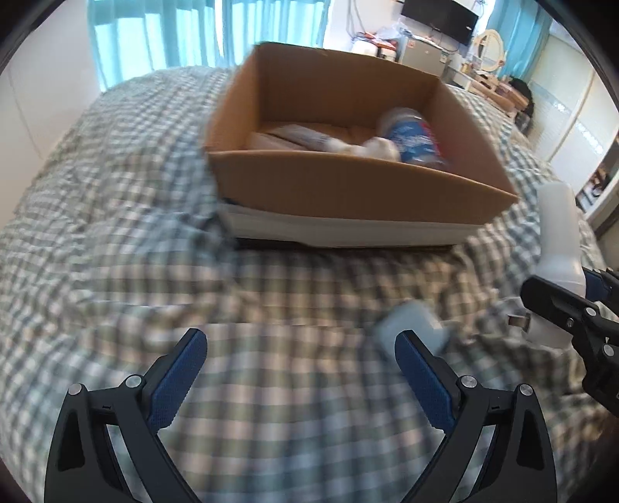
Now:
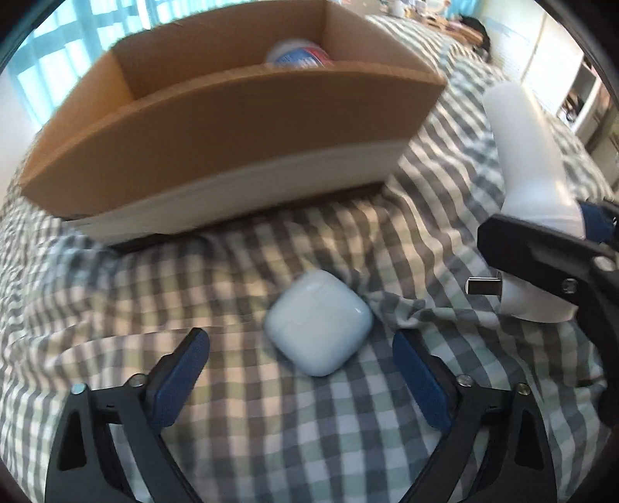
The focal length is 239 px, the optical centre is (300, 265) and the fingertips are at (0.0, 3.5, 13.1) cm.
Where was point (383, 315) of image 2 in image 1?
[452, 336]
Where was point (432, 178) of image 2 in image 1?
[485, 249]
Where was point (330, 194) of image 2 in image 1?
[419, 247]
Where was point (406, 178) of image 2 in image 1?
[467, 246]
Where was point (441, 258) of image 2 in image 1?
[484, 305]
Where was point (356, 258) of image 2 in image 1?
[434, 296]
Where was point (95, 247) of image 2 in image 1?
[214, 233]
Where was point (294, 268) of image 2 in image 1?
[398, 295]
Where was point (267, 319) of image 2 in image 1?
[376, 328]
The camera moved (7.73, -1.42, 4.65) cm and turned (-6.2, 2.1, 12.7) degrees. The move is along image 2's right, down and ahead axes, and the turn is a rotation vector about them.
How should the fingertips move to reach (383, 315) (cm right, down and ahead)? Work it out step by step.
Match in image 1: (452, 336)
Lens distortion: too large to triangulate
Depth ≈ 11.4 cm
Right of the camera ≈ 4.2 cm
Down from the camera ≈ 2.5 cm
From the fingertips = (right, down, depth) - fingertips = (4.2, 2.5, 11.4) - (0.0, 3.5, 13.1) = (4.2, -1.0, -1.7) cm
Between the fingers? maybe
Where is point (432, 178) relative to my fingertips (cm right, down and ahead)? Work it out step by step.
Match in image 1: (485, 249)
Lens distortion: too large to triangulate
Depth ≈ 14.6 cm
Right of the camera ≈ 9.6 cm
Down from the camera ≈ -6.4 cm
From the fingertips = (right, down, depth) - fingertips = (9.6, -6.4, 14.6) - (0.0, 3.5, 13.1) = (9.6, -9.9, 1.5) cm
Between the fingers? no
